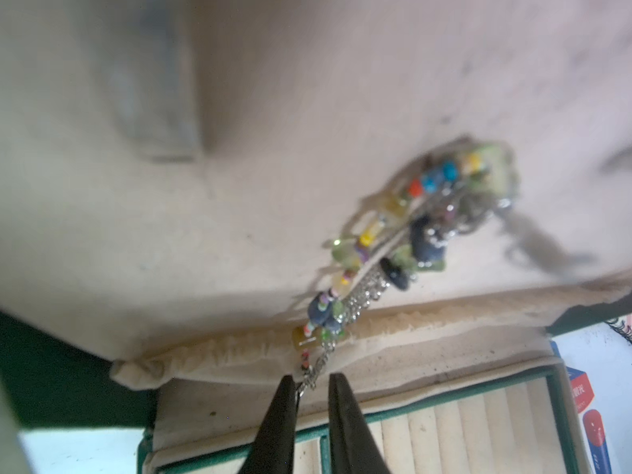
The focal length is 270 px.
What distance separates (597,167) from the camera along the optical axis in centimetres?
5.1

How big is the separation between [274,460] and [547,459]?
0.184 metres

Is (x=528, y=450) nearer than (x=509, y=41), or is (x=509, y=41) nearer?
(x=509, y=41)

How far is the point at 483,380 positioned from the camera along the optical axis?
14.6 cm

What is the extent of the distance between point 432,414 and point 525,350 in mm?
73

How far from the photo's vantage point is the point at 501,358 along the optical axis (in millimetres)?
158

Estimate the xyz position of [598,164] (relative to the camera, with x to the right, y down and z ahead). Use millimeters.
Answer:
(53, -13, 50)

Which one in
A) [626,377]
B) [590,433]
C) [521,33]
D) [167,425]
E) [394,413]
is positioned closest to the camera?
[521,33]

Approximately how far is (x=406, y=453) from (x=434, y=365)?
42 mm

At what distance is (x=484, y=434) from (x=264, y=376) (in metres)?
0.127

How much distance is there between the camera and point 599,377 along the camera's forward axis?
252mm

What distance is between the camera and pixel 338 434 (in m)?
0.077

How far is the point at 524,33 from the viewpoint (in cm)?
3.7

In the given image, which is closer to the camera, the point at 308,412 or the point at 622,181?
the point at 622,181

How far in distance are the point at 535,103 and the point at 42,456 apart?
235mm

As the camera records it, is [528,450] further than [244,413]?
Yes

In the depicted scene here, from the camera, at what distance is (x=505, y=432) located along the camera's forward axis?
151mm

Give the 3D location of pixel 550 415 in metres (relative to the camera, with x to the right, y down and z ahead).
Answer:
(0.138, 0.098, 0.160)

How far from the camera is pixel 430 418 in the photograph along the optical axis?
140 mm

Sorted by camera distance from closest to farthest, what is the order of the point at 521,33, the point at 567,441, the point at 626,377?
the point at 521,33
the point at 567,441
the point at 626,377

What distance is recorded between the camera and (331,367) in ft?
0.377

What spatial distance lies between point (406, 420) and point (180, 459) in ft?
0.337

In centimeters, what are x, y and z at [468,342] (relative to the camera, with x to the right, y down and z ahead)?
(8.8, 5.7, 15.5)
